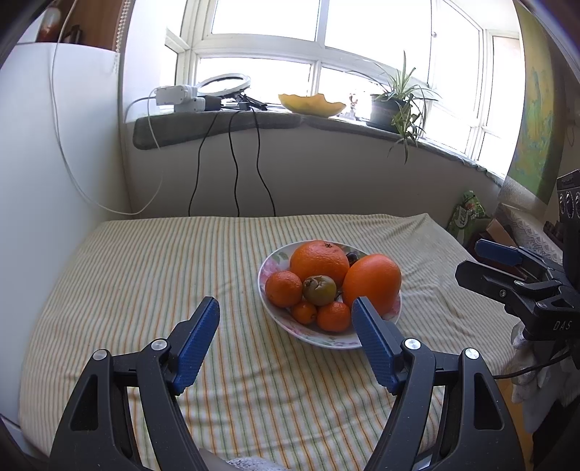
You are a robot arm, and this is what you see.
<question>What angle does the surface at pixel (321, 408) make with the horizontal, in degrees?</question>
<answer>0°</answer>
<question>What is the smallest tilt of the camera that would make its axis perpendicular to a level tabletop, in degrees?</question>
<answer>57°</answer>
